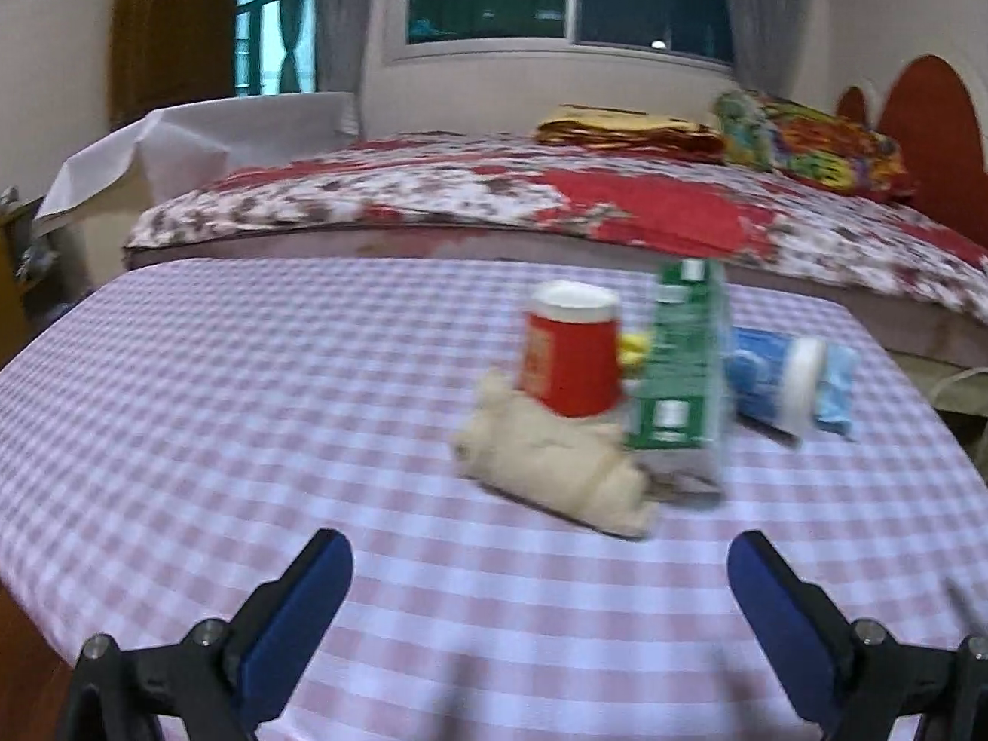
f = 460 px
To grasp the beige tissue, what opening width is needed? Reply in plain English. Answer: Best guess: 0.048 meters.
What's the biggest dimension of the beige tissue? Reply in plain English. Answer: My estimate is 0.097 meters.
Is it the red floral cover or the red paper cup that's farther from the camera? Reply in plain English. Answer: The farther one is the red floral cover.
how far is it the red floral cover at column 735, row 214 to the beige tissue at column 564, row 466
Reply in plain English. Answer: approx 0.483 meters
